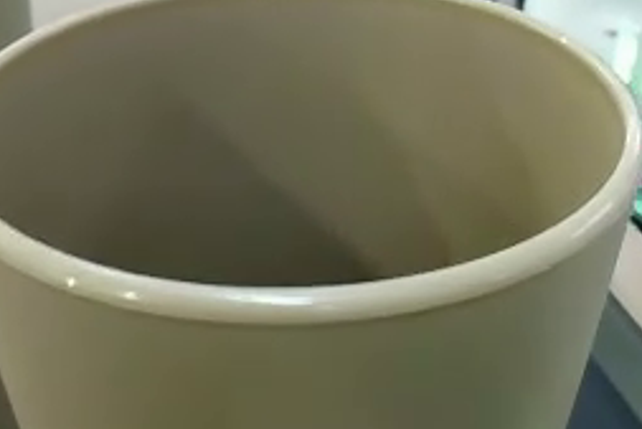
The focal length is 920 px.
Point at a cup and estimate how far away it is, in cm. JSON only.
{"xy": [285, 229], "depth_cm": 16.2}
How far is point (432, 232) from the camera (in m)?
0.153
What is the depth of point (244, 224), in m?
0.161
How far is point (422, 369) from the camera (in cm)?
8.2
